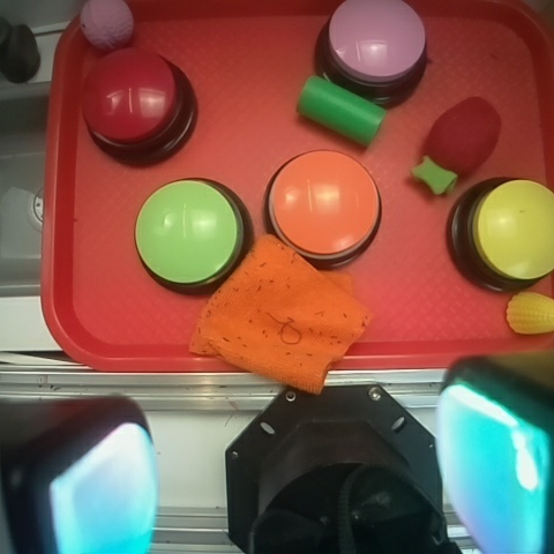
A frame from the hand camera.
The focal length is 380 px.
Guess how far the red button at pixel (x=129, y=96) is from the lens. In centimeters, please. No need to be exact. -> 27
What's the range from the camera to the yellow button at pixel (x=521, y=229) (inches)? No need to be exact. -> 10
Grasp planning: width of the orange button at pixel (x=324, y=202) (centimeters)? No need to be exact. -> 8
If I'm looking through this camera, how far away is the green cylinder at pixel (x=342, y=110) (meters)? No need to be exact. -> 0.27
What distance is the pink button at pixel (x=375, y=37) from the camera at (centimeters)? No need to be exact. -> 26
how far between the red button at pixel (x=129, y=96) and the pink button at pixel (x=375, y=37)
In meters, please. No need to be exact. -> 0.18
